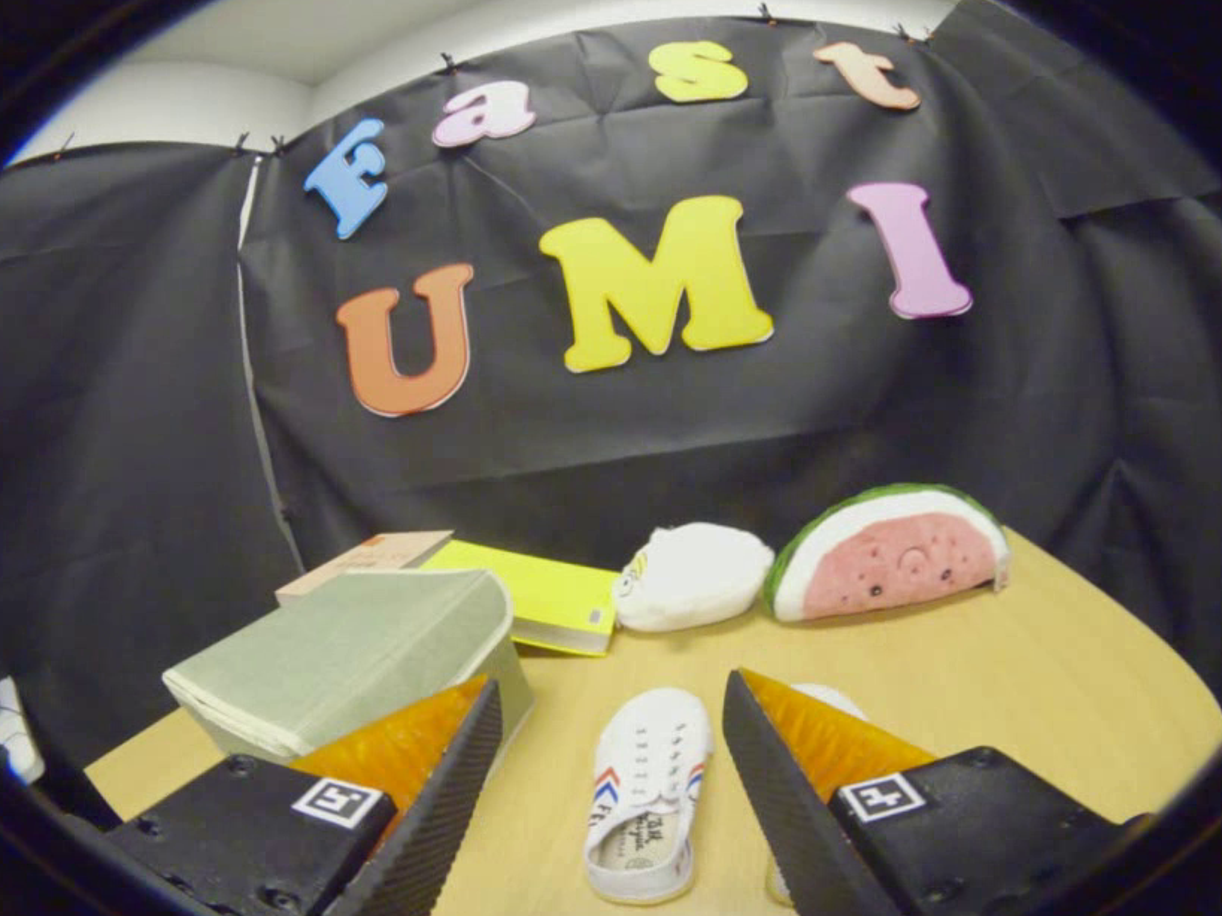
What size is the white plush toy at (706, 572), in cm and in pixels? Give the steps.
Real span ≈ 18.7 cm
Endpoints: (614, 587), (770, 562)
Span in the image = sqrt((770 - 614)^2 + (587 - 562)^2) = 158 px
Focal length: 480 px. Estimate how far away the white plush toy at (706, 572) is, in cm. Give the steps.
Depth = focal length * real span / span in the image = 480 * 18.7 / 158 = 56.8 cm
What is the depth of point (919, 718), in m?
0.295
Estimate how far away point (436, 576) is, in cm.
41.5
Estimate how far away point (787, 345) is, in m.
0.739
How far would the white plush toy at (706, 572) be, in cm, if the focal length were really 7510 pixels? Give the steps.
Depth = focal length * real span / span in the image = 7510 * 18.7 / 158 = 888.8 cm
